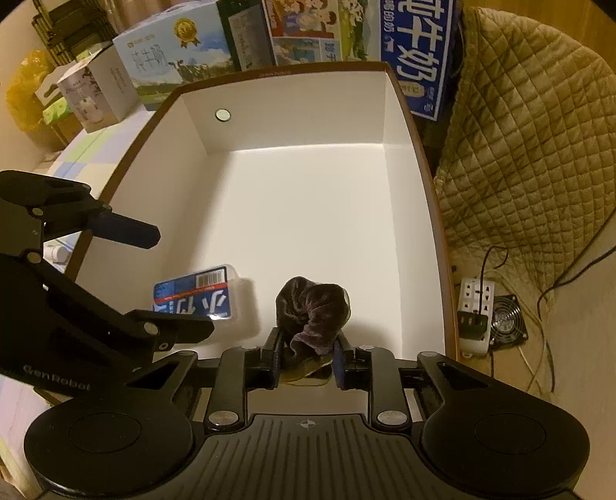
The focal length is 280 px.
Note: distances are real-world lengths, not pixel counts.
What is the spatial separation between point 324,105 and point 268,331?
0.25 m

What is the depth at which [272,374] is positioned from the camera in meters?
0.09

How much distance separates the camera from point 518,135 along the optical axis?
31.4 centimetres

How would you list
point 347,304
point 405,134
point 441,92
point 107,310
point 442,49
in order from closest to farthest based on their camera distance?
point 107,310 → point 347,304 → point 405,134 → point 442,49 → point 441,92

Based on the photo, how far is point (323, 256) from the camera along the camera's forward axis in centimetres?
26.5

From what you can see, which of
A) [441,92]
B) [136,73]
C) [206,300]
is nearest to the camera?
[206,300]

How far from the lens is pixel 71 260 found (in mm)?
158

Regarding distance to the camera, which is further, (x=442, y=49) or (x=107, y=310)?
(x=442, y=49)

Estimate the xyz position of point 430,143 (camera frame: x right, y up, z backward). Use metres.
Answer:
(0.206, 0.205, -0.420)

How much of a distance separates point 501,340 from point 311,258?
447 millimetres

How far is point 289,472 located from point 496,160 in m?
0.49

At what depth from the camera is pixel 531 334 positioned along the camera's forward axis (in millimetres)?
475

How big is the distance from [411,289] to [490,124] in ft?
1.09

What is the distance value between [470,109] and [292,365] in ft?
1.41

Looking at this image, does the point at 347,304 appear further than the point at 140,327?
Yes

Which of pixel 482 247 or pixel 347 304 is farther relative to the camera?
pixel 482 247

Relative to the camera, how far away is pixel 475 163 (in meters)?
0.39

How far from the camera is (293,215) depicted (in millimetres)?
293

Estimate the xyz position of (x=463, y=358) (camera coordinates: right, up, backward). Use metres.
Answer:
(0.296, -0.176, -0.469)

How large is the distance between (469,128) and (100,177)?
621mm

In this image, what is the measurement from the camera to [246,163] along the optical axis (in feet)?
1.12

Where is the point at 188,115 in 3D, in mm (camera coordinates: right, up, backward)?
(-146, 184, -297)

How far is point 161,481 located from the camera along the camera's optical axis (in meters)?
0.04
